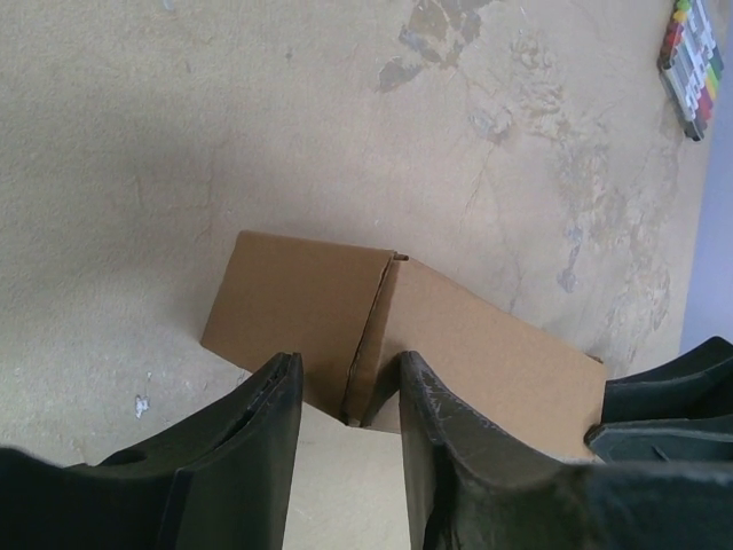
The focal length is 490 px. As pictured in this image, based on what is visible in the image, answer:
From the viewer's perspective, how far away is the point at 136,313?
0.18 metres

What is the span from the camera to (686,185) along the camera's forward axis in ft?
1.89

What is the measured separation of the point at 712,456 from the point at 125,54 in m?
0.31

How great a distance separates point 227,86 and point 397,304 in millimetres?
115

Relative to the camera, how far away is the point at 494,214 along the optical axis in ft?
1.07

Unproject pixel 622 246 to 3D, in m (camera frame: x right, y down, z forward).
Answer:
(0.251, -0.027, 0.476)

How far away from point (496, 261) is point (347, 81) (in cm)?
16.5

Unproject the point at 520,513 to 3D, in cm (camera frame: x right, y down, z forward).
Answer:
(1.3, 2.1, 4.2)

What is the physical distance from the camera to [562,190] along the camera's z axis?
38.2 centimetres

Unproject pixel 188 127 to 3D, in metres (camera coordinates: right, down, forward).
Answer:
(-0.067, -0.056, 0.187)

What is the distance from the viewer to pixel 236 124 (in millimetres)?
199

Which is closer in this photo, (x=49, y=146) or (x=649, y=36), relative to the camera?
(x=49, y=146)

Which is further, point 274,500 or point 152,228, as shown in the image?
point 152,228

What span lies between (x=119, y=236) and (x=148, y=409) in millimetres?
68

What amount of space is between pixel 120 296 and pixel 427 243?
167mm

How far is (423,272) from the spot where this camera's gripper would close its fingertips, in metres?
0.04

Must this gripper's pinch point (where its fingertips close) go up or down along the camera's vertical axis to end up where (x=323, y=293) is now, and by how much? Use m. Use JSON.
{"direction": "up", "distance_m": 0.020}

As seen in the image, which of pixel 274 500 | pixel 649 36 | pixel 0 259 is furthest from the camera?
pixel 649 36

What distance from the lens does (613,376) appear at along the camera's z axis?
1.687 feet

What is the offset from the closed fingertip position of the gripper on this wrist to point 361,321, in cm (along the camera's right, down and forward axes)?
(0.4, -1.3, 0.0)

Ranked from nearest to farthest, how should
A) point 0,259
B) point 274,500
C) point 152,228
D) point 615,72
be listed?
point 274,500, point 0,259, point 152,228, point 615,72

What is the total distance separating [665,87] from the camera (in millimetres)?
489

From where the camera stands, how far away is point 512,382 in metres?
0.19

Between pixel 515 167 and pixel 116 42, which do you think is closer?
pixel 116 42

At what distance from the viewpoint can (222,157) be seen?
0.648 feet

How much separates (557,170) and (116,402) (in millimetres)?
329

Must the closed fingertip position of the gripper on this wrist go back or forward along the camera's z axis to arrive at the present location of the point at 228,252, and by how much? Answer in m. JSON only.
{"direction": "forward", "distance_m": 0.058}
